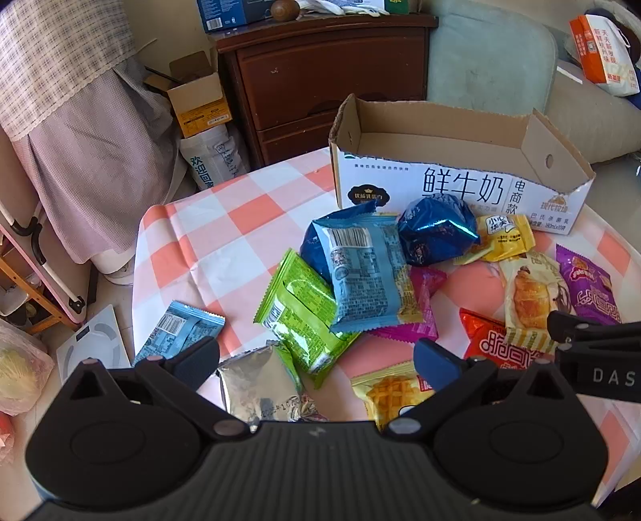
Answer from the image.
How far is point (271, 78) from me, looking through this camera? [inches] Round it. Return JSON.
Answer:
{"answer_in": 19}
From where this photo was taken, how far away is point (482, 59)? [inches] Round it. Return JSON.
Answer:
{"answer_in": 16}
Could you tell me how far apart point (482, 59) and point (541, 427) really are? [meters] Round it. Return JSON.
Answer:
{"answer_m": 0.65}
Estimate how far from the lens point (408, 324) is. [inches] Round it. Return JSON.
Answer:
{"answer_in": 8}
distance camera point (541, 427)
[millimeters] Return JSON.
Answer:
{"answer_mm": 47}
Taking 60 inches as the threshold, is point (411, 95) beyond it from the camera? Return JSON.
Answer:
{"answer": false}
